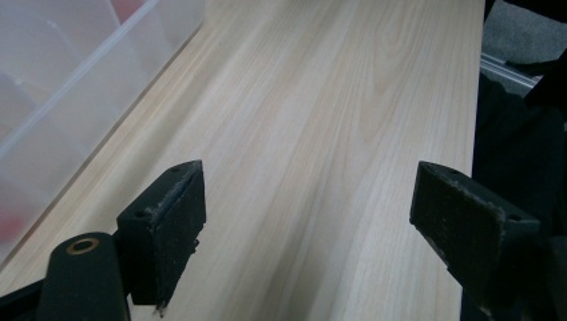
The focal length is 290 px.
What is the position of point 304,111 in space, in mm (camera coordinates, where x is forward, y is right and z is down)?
(183, 13, -31)

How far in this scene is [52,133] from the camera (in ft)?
0.371

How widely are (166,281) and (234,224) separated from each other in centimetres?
8.0

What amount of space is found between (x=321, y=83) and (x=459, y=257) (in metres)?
0.143

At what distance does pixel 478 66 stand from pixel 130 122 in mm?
250

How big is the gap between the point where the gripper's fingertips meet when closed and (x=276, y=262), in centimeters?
5.2

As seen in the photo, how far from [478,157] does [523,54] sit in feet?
4.518

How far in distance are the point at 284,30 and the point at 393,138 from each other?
0.368 ft

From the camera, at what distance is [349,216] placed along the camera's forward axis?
15.6cm

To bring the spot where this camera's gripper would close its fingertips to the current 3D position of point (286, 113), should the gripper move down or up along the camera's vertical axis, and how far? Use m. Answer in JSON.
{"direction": "up", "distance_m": 0.037}

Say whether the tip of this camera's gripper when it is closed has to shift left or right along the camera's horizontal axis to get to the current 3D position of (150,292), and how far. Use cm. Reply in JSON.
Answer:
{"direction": "left", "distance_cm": 3.9}

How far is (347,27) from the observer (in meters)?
0.224

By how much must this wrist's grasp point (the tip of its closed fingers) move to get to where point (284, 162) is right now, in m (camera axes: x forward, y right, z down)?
(0.052, -0.009, -0.006)

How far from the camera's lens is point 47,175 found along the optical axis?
0.397ft

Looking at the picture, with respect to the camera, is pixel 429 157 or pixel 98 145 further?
pixel 429 157

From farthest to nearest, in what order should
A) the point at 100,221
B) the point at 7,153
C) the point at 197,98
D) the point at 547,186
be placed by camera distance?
the point at 547,186
the point at 197,98
the point at 100,221
the point at 7,153

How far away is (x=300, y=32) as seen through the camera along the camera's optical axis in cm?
21.5

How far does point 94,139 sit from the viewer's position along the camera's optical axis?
0.142 m

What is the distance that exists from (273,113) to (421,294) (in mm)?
127

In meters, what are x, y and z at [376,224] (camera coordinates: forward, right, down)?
(0.155, 0.050, 0.034)

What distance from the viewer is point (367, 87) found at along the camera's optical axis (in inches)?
7.83

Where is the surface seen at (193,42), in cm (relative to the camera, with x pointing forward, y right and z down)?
(19.8, -6.2, -8.1)

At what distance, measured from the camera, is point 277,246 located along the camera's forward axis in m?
0.144

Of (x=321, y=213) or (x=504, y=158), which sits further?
(x=504, y=158)

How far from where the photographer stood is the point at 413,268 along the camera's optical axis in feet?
0.482

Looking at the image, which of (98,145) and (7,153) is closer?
(7,153)

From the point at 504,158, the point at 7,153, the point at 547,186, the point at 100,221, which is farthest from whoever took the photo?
the point at 504,158
